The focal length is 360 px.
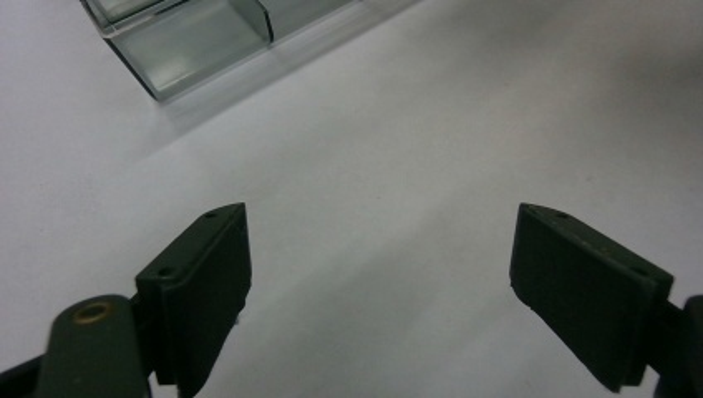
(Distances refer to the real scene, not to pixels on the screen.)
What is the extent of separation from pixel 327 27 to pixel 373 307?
14.4 cm

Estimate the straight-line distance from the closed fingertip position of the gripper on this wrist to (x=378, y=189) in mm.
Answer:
39

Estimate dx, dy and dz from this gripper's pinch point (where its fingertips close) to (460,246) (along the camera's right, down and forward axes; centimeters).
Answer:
(3.2, 1.1, 2.6)

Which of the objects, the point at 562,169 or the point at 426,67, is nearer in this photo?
the point at 562,169

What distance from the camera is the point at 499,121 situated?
0.163 m

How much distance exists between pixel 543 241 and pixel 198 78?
0.548 ft

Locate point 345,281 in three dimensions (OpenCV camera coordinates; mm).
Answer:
(-2, 31, 135)

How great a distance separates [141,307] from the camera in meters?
0.064

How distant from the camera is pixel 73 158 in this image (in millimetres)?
161

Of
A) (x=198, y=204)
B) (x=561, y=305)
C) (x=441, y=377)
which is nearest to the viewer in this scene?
(x=561, y=305)

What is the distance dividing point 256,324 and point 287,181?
2.29 inches

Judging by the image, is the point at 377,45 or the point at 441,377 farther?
the point at 377,45

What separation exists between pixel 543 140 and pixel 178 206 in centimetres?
16.0

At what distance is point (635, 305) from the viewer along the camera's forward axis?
6.1 cm

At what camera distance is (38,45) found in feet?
0.628

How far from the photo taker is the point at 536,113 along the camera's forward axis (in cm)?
16.5

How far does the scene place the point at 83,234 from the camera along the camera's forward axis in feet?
0.478

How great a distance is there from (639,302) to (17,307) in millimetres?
191

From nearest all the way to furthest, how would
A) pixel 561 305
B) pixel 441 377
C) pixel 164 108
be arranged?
pixel 561 305
pixel 441 377
pixel 164 108

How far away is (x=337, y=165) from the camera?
15.6 centimetres

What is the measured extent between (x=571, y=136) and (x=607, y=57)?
5.5 cm

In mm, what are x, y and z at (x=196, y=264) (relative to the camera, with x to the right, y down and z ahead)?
(-29, 12, 68)

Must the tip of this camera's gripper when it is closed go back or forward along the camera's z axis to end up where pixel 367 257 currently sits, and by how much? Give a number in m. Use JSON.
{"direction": "forward", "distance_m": 0.025}

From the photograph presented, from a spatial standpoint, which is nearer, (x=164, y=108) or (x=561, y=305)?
(x=561, y=305)

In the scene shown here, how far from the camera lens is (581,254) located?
0.233 feet

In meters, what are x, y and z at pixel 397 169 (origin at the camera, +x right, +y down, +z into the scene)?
(0.019, -0.013, 0.154)

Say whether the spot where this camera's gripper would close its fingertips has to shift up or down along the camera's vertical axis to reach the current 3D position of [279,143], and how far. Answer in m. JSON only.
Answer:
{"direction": "up", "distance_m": 0.032}
